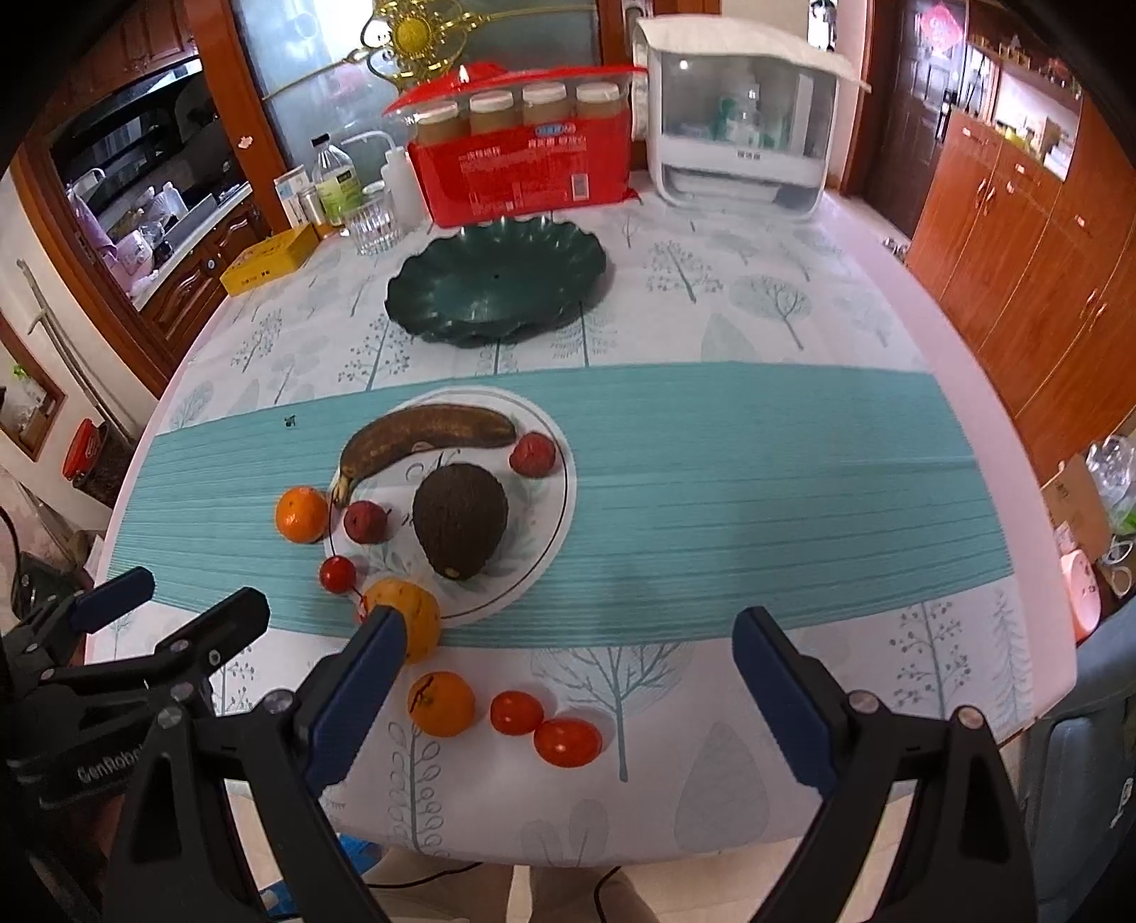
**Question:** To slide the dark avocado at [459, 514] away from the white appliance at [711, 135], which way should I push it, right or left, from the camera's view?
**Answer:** left

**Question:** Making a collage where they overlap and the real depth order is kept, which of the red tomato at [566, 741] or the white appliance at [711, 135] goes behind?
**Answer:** the white appliance

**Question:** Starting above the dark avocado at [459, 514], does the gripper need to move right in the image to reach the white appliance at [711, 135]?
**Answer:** yes

